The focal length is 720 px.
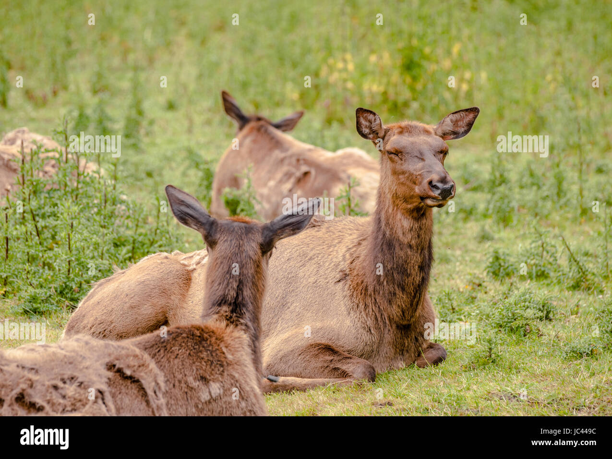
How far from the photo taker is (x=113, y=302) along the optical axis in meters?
6.06

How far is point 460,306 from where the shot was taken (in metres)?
7.43

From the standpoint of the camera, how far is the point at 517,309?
6725mm

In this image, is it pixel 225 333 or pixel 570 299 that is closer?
pixel 225 333

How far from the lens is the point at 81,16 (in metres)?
19.4

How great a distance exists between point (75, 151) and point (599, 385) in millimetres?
5757

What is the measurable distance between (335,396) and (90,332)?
208cm

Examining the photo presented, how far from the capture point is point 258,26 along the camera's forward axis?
17629mm

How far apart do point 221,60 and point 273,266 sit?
11.2 metres

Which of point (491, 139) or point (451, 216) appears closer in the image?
point (451, 216)

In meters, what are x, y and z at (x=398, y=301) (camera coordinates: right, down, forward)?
(0.79, 0.61, 6.12)

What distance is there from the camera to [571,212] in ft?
33.8

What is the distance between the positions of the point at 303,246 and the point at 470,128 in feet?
6.26

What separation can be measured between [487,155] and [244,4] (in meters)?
9.76

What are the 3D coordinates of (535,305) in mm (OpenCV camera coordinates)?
(2210, 733, 6954)

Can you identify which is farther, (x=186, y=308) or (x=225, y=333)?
(x=186, y=308)

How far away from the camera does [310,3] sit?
19.9 meters

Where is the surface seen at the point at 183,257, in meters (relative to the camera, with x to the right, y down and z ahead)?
(-1.16, 0.26, 6.82)

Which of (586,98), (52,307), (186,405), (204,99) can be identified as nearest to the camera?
(186,405)

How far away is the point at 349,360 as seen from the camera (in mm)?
5968

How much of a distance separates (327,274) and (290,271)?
38 centimetres

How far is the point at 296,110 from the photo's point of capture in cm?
1559

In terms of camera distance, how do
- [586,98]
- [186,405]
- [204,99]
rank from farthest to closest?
[204,99], [586,98], [186,405]
